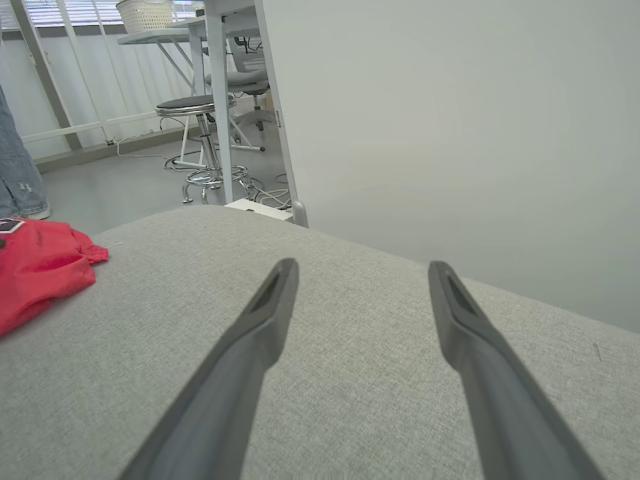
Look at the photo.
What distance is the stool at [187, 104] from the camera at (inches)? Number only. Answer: 53.1
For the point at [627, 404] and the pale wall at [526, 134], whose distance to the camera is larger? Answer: pale wall at [526, 134]
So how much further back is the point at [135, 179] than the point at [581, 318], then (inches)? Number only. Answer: 69.9
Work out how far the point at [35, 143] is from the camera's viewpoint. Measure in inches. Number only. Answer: 93.9
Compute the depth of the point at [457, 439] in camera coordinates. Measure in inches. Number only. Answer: 6.6
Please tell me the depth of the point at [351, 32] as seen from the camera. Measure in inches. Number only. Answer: 19.9
